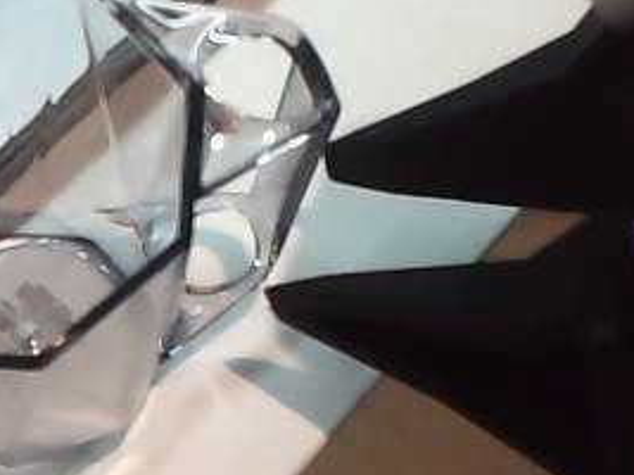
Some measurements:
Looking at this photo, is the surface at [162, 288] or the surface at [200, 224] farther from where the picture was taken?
the surface at [200, 224]
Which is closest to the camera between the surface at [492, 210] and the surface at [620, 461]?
the surface at [620, 461]
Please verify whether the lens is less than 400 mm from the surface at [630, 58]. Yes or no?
yes
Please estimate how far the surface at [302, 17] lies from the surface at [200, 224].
73 mm
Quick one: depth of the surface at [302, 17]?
316 mm
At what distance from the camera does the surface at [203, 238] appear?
284 mm
